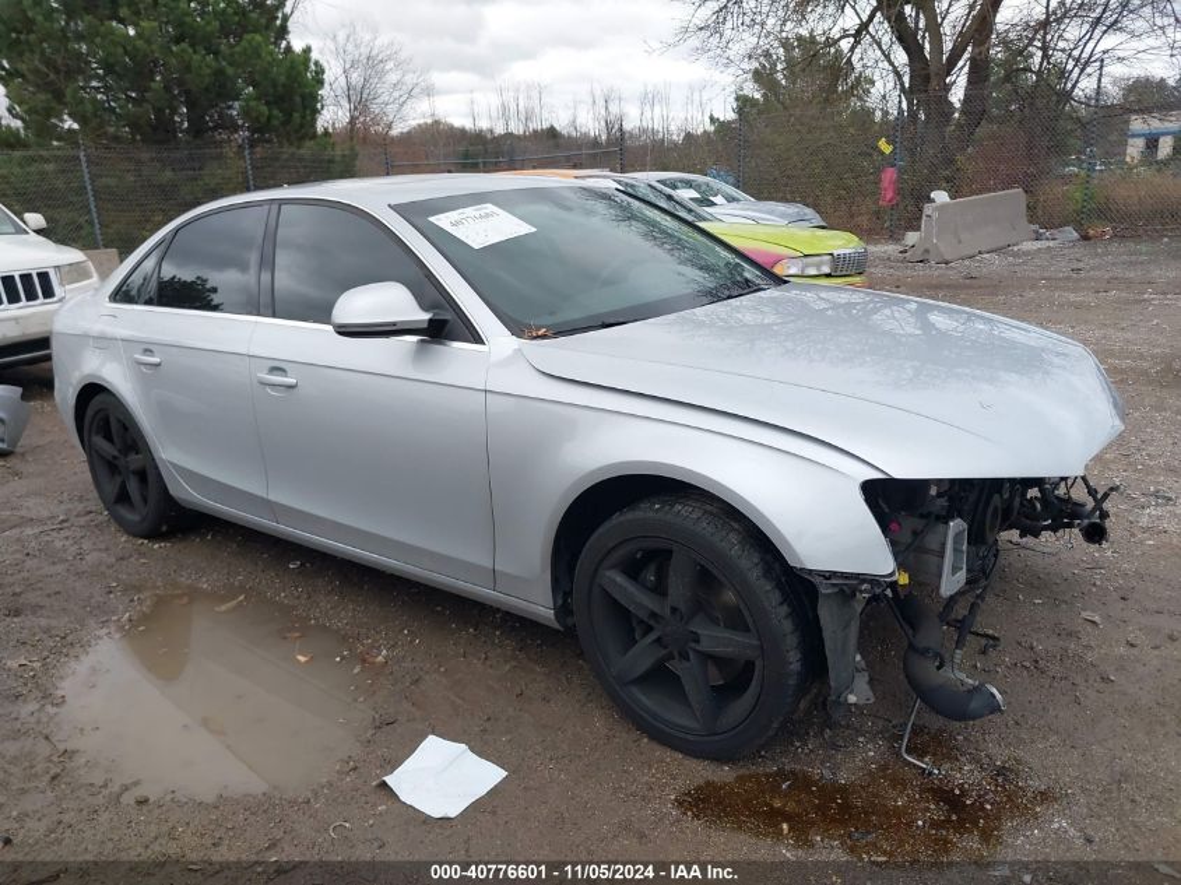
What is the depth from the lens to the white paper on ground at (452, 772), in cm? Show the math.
Edges: (406, 804), (468, 746)
Actual size parallel to the image plane ≈ 24.9 cm
Apparent size = √((468 - 406)² + (804 - 746)²) = 85 px
Focal length ≈ 940 px
Distance from the camera = focal length · actual size / apparent size = 940 · 24.9 / 85 = 275.4 cm
